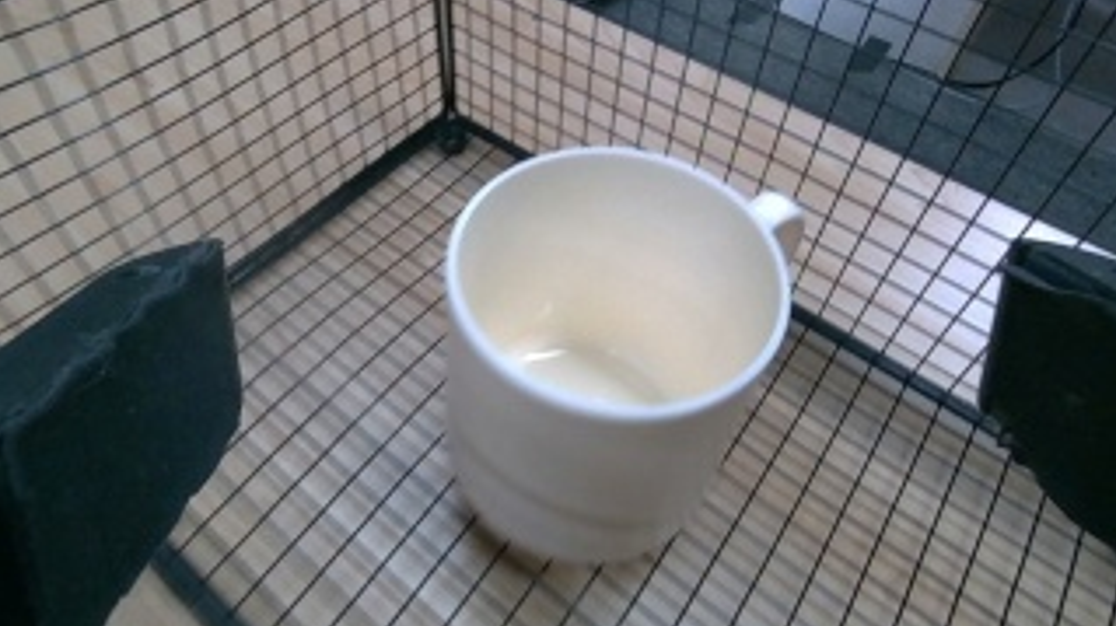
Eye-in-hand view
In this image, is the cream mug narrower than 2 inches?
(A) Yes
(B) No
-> B
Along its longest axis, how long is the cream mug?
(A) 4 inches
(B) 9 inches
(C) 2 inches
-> A
